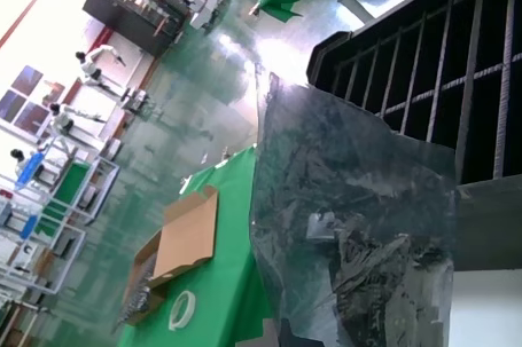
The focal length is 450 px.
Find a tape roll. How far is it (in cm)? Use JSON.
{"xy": [177, 321], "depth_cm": 104.6}
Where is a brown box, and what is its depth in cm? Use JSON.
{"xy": [182, 243], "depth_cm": 117.4}
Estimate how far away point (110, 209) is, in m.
6.064
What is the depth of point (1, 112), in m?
7.020
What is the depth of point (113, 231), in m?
5.404
